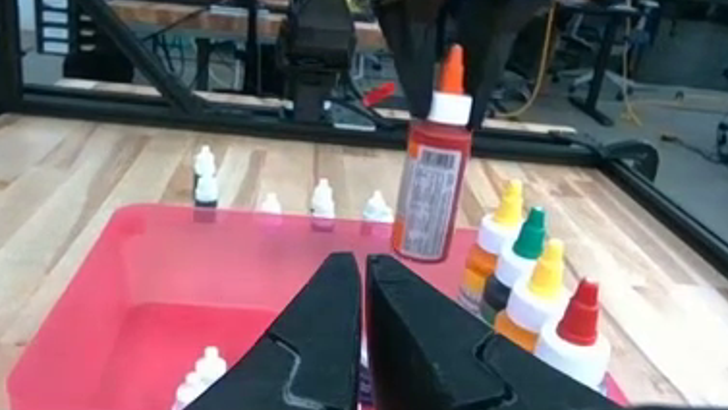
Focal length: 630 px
pixel (688,147) z distance from camera: 414 centimetres
pixel (24,229) or pixel (416,22) nearer camera: pixel (416,22)
sensor-to-pixel (555,95) distance: 481 centimetres
measured depth of pixel (518,358): 7 centimetres
distance pixel (705,22) to pixel (688,147): 94 centimetres
